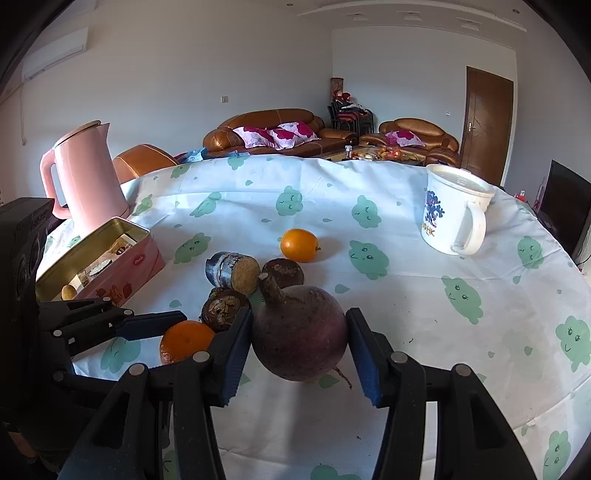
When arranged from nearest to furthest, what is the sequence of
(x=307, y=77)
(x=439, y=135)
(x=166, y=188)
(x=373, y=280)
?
(x=373, y=280) < (x=166, y=188) < (x=439, y=135) < (x=307, y=77)

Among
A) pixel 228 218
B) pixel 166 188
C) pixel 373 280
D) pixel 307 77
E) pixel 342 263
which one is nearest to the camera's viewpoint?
pixel 373 280

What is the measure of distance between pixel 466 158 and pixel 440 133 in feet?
2.382

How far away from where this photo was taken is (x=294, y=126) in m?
2.689

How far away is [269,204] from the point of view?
0.357 meters

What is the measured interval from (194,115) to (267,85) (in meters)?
1.254

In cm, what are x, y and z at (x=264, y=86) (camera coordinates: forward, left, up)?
(259.9, 49.3, 243.7)

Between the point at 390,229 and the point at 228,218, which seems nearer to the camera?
the point at 390,229

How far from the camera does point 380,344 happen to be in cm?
8.4

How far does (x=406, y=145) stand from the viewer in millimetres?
2679

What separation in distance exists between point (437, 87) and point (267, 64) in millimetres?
2767

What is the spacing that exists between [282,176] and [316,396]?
333 mm

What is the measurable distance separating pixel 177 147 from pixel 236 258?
105.26 inches

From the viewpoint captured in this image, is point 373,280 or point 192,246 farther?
point 192,246

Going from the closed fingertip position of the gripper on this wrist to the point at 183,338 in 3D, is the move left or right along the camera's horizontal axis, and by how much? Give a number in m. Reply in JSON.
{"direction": "left", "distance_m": 0.079}

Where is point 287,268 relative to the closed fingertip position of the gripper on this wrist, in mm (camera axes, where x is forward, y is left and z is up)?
(75, 11, 23)

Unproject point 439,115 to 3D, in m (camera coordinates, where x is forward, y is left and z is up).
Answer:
(2.733, -2.368, 2.348)

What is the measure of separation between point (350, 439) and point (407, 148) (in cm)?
324.1

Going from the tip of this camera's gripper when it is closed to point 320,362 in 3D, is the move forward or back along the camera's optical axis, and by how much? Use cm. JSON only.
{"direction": "back", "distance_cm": 3.8}

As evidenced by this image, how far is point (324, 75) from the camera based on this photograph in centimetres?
331.2

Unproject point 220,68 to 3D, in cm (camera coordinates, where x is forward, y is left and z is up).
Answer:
(200.6, 97.7, 234.4)

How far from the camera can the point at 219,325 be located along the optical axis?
0.529ft

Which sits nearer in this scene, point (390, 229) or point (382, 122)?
point (390, 229)

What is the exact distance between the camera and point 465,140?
2.677 m

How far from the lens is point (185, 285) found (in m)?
0.218

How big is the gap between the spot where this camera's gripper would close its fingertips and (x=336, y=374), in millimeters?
57

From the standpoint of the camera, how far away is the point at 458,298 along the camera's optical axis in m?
0.189
